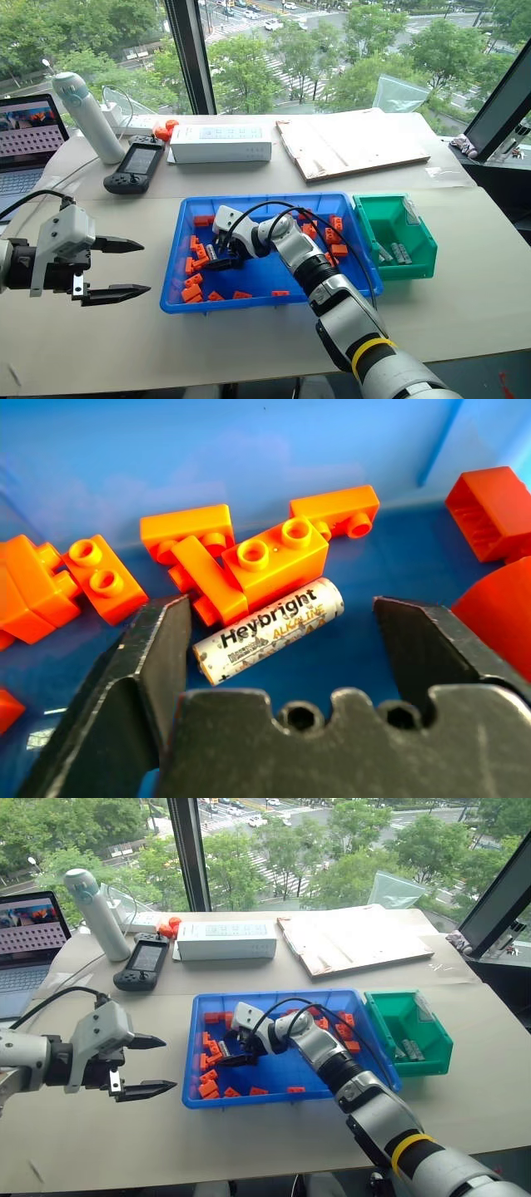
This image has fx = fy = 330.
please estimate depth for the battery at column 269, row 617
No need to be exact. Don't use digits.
ten centimetres

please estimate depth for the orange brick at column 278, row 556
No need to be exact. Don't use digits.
ten centimetres

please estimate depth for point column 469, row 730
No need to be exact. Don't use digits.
five centimetres

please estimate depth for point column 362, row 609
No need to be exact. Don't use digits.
twelve centimetres

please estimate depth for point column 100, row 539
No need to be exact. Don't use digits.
eleven centimetres

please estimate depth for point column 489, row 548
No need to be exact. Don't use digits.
twelve centimetres

